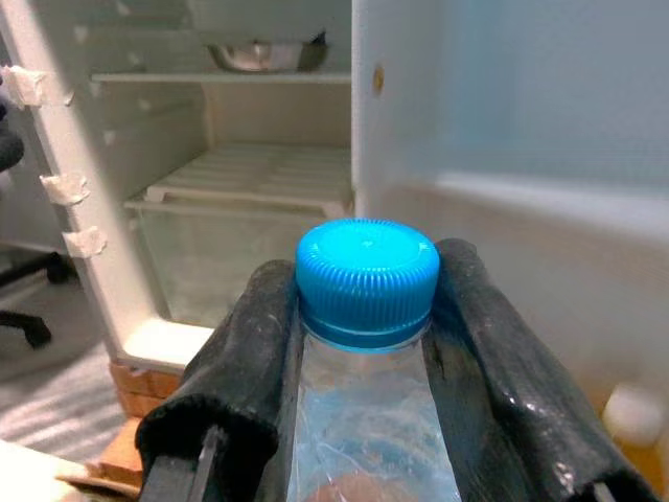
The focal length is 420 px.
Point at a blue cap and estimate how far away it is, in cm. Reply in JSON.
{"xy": [366, 276], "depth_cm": 7.4}
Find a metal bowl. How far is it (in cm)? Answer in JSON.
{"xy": [267, 53], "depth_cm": 46.8}
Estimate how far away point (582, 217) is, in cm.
20.5
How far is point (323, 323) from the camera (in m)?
0.080
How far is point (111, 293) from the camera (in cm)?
62.5
